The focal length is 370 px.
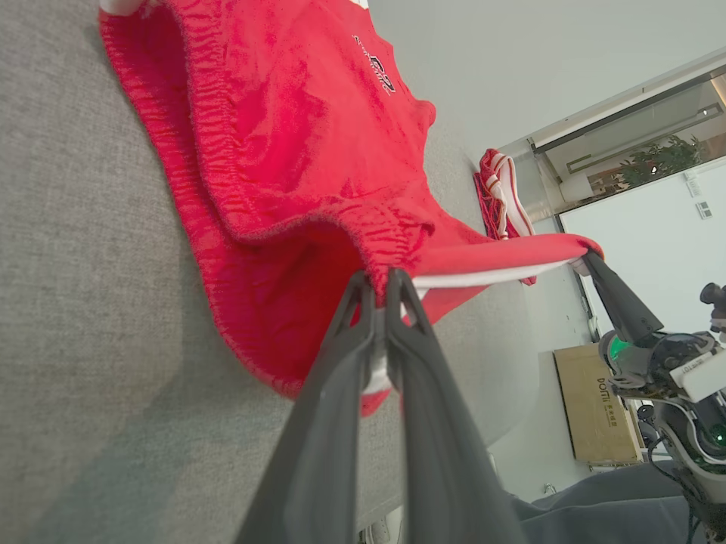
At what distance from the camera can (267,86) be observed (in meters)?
0.183

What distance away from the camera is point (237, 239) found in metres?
0.151

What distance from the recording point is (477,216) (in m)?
0.458

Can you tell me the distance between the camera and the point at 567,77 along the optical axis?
917 mm

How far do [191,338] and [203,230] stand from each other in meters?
0.043

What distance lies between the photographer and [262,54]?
18.6 cm

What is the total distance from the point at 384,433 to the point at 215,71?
8.42 inches

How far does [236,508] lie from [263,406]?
41 mm

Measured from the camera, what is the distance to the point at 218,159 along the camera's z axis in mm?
155

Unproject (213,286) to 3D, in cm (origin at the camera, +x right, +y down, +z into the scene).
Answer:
(-6.0, 0.6, 14.9)

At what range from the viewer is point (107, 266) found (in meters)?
0.124

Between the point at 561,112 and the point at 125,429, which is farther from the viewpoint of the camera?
the point at 561,112

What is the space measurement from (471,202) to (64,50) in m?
0.412

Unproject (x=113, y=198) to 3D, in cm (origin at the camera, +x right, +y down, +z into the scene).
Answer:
(-8.8, -2.6, 12.8)

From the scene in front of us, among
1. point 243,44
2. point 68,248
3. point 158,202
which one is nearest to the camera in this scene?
point 68,248

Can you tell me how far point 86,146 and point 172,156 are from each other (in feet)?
0.094

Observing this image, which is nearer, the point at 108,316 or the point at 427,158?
the point at 108,316

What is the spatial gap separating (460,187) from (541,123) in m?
0.828

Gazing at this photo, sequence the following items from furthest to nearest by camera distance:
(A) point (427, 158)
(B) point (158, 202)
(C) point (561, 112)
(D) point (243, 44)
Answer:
(C) point (561, 112)
(A) point (427, 158)
(D) point (243, 44)
(B) point (158, 202)

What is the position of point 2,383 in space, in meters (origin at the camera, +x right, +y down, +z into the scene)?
(-0.101, 0.031, 0.100)

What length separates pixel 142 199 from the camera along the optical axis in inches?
5.35

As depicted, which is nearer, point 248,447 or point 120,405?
point 120,405

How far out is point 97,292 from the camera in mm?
121
